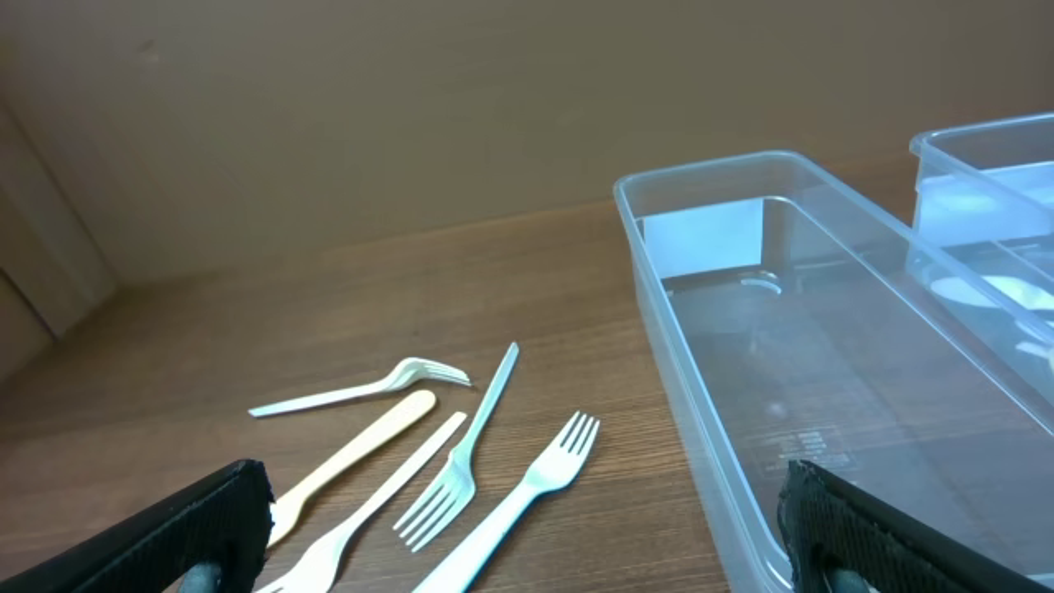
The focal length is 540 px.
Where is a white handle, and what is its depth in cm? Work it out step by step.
Pixel: (412, 409)
Endpoints: (294, 497), (432, 393)
Size in the image = sqrt((432 - 294)**2 + (497 - 393)**2) = 173 px
True size ~ 10.6 cm
Depth = focal length * true size / size in the image = 540 * 10.6 / 173 = 33.1 cm
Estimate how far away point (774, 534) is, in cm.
24.8
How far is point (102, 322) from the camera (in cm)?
58.1
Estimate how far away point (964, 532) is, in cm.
23.4
